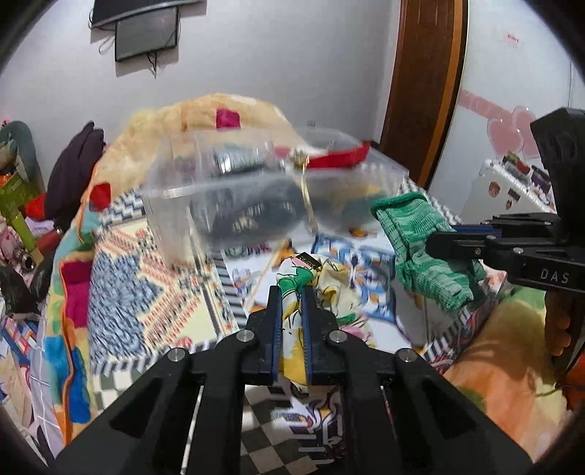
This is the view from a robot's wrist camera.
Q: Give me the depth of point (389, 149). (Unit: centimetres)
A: 208.7 cm
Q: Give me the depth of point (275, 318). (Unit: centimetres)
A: 9.1 cm
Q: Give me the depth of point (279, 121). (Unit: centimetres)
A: 76.5 cm
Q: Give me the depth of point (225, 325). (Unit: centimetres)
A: 14.8 cm
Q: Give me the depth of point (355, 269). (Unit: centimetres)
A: 20.4 cm
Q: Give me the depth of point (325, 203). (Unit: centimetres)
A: 20.5 cm
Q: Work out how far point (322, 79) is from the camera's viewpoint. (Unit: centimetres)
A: 149.2 cm
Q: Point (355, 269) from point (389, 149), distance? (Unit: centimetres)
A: 231.1 cm
